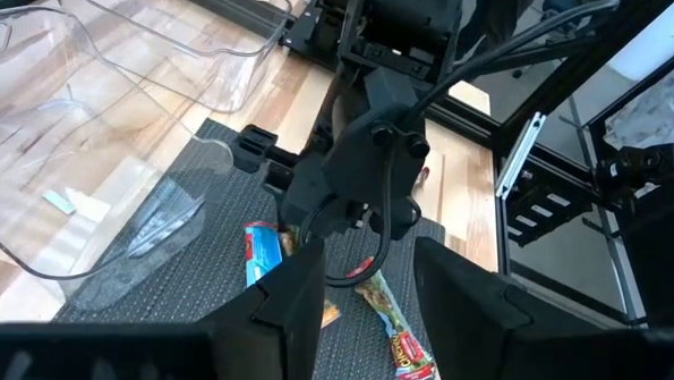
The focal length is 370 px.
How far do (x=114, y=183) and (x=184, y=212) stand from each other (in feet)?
0.253

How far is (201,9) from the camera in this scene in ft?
1.995

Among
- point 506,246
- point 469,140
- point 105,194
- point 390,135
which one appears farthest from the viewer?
point 469,140

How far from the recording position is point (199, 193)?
417 millimetres

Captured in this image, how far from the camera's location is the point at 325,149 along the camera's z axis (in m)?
0.303

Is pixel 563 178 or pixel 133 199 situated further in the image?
pixel 563 178

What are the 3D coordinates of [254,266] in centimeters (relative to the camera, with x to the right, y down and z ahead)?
(-8.5, 7.8, 37.6)

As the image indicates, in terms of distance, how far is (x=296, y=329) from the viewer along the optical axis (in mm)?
66

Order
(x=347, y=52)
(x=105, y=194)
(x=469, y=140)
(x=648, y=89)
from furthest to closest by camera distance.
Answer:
(x=648, y=89)
(x=469, y=140)
(x=105, y=194)
(x=347, y=52)

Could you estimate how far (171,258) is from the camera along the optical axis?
1.200 ft

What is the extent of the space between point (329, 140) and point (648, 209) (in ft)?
8.603

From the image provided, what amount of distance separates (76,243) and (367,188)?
286 millimetres

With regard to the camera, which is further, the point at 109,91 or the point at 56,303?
the point at 109,91

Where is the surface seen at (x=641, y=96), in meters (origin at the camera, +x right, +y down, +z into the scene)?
(2.125, -0.648, 2.520)

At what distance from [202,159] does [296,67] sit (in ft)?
0.843

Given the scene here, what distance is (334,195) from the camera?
0.924ft

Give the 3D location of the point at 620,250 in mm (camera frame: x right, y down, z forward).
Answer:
(1706, 362, 2174)

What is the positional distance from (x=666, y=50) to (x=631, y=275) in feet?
5.399

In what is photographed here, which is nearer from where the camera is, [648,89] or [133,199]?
[133,199]

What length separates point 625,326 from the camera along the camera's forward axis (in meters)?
1.859

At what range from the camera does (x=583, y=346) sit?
0.043 m

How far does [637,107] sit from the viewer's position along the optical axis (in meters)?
2.517

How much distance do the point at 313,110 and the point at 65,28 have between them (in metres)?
0.344
